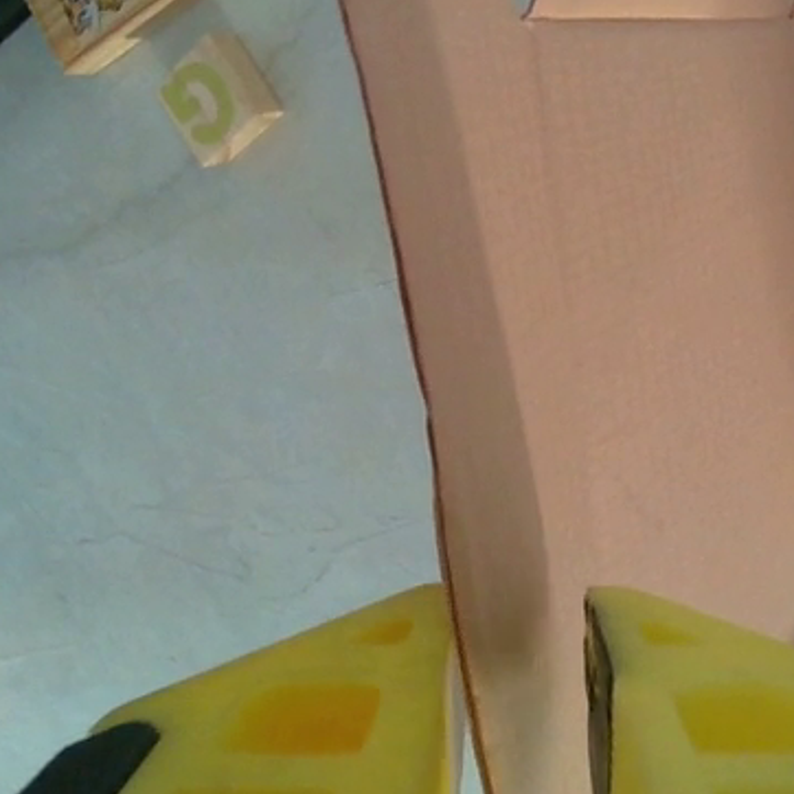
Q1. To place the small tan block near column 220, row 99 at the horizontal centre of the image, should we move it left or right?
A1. Right

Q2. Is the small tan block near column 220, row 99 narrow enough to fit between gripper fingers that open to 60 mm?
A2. Yes

